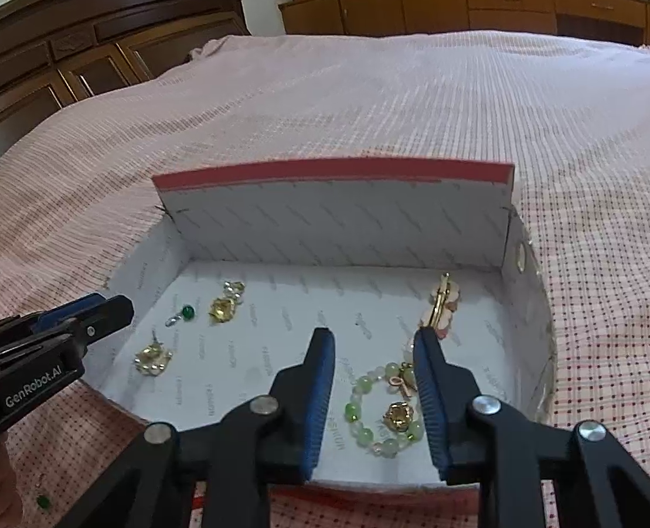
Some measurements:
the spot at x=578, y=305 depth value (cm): 18.3
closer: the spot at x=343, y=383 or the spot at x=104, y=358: spot at x=343, y=383
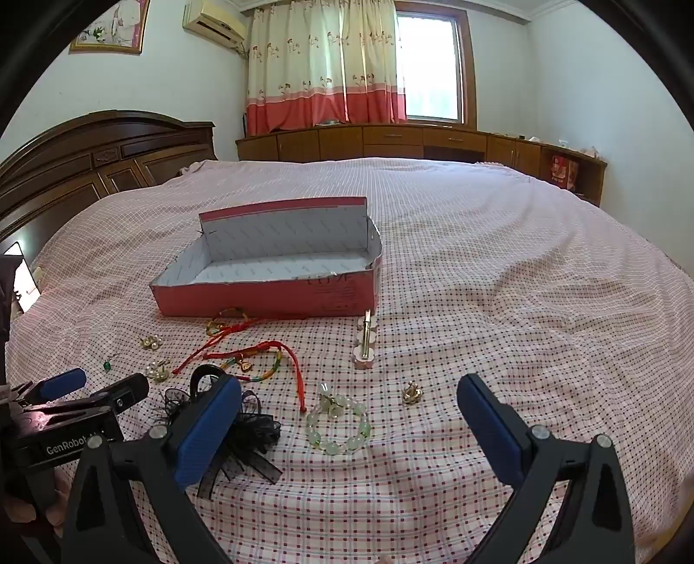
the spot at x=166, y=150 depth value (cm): 108.7
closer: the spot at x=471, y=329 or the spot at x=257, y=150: spot at x=471, y=329
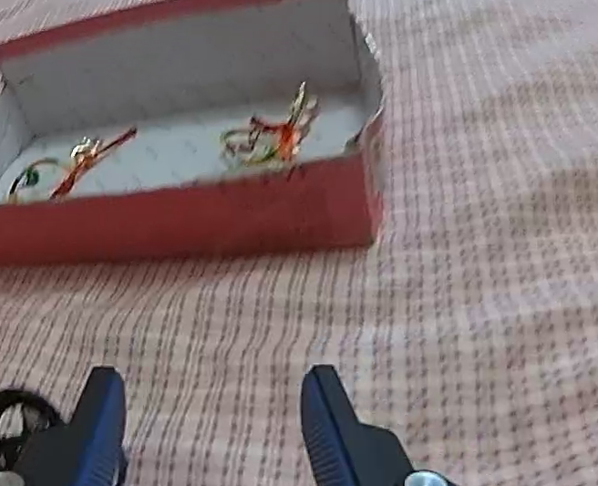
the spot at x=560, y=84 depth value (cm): 33.5
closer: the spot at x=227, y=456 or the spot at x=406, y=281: spot at x=227, y=456
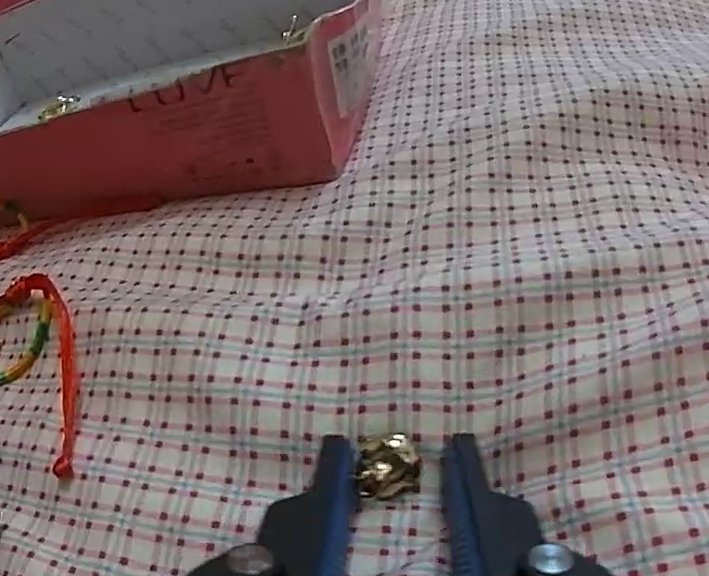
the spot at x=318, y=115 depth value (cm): 18.5
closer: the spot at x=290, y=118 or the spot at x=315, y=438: spot at x=315, y=438
